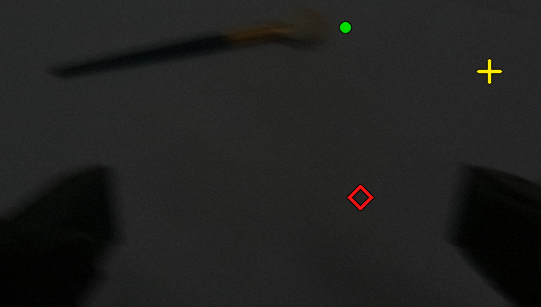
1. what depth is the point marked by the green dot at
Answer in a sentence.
From where the picture was taken, the point marked by the green dot is about 7.9 in away.
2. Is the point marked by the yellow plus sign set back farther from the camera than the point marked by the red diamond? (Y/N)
Y
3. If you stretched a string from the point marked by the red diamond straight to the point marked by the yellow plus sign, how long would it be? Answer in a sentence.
The direct distance between the point marked by the red diamond and the point marked by the yellow plus sign works out to 3.8 in.
